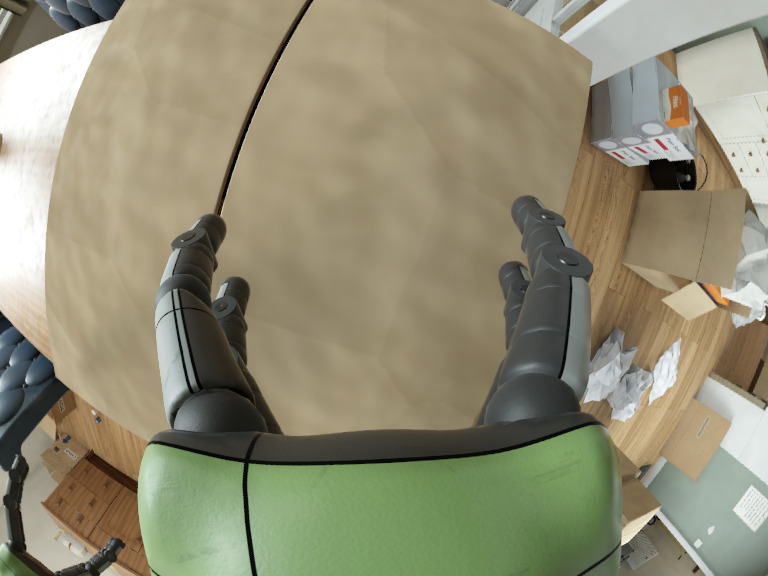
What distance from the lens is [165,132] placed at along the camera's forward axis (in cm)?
15.0

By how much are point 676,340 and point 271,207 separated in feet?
9.181

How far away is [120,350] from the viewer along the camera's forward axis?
18.4 cm

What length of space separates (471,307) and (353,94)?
160 mm

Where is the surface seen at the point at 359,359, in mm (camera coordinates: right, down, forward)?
(-17, 49, 196)

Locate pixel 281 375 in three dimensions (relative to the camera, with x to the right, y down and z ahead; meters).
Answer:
(-0.073, 0.063, 0.196)

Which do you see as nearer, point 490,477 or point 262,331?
point 490,477

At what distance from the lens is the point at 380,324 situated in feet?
0.628

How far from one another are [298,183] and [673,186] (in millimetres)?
2021

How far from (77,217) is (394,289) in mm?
289

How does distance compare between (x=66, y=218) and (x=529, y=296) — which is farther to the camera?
(x=66, y=218)

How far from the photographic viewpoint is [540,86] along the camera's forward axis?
6.31 inches

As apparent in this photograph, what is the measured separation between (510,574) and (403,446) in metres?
0.021

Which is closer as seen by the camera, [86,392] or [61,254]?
[61,254]

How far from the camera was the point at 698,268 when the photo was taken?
780 millimetres

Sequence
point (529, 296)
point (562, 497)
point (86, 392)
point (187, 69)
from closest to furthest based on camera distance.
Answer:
point (562, 497), point (529, 296), point (187, 69), point (86, 392)

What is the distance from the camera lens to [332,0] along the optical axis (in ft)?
0.450

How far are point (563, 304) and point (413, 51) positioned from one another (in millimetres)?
188

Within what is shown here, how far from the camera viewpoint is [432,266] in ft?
0.608

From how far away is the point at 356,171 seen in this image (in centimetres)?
16.9

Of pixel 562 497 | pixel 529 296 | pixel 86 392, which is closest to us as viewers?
pixel 562 497

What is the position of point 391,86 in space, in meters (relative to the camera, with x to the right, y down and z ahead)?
(0.005, -0.129, 0.157)

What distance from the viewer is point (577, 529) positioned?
2.2cm
